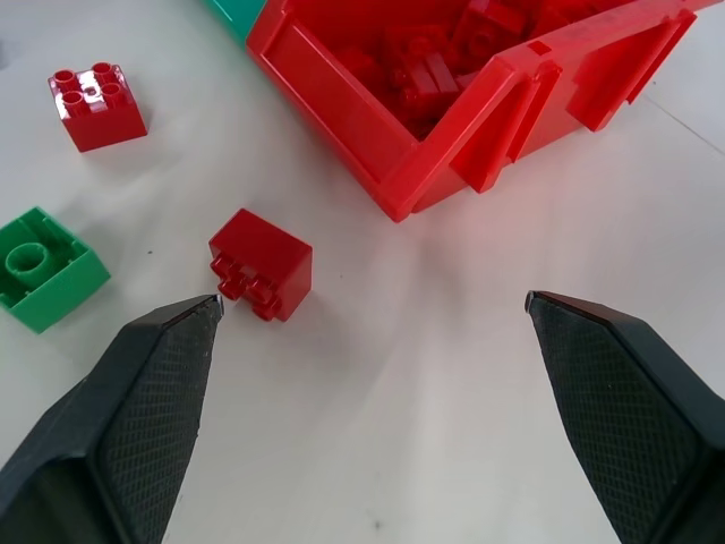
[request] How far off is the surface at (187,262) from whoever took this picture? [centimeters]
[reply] 18 centimetres.
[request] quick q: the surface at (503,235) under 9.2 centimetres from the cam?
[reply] No.
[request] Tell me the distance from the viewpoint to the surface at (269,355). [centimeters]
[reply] 16 centimetres.
